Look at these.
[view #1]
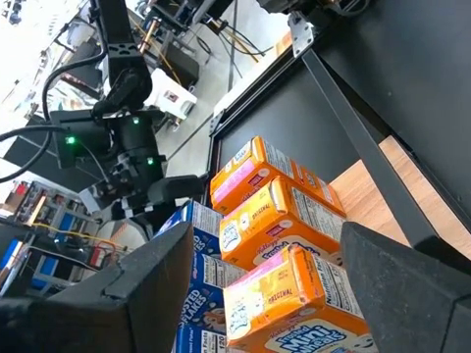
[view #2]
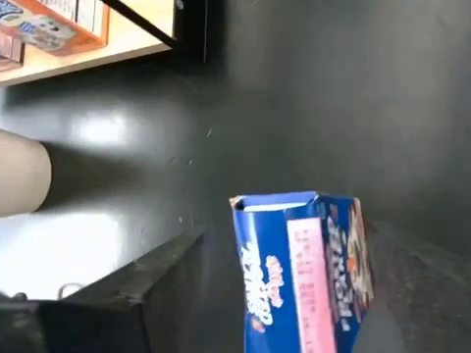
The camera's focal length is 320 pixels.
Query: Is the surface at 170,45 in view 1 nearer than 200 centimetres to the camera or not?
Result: no
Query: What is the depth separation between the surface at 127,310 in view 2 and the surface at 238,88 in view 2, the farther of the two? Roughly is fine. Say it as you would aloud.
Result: twenty-five centimetres
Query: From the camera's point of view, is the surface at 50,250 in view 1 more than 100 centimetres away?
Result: yes
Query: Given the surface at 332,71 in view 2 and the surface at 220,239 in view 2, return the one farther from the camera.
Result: the surface at 220,239 in view 2
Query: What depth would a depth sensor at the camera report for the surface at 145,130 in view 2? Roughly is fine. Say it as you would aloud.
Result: thirty-three centimetres
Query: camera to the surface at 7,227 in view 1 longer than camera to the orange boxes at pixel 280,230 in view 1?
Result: yes
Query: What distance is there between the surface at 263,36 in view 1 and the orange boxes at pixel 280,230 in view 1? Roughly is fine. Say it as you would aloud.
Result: three hundred ten centimetres
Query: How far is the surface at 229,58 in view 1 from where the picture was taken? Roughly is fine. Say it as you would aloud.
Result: three hundred ninety-two centimetres
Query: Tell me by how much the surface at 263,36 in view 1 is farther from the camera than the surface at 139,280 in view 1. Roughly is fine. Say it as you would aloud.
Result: two hundred ninety-five centimetres
